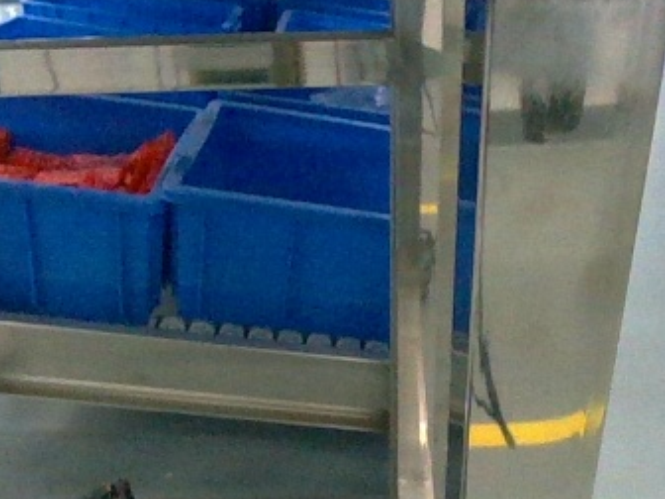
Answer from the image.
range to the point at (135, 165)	111.2 centimetres
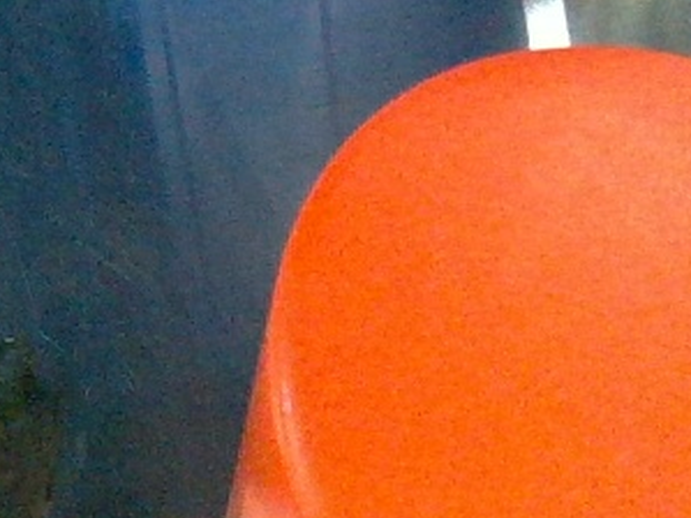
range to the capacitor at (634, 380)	5.9 centimetres
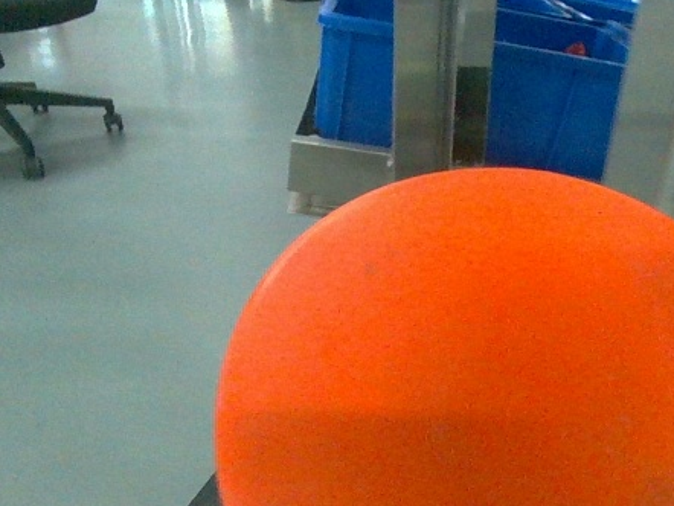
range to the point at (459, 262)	7.0 centimetres
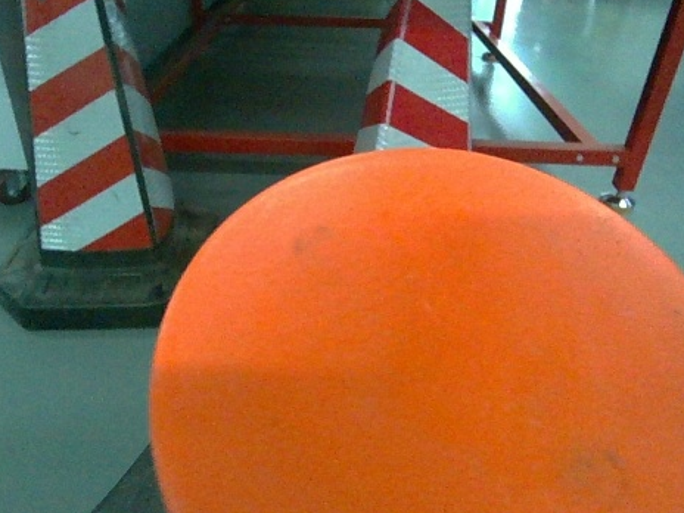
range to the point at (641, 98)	126.7 centimetres
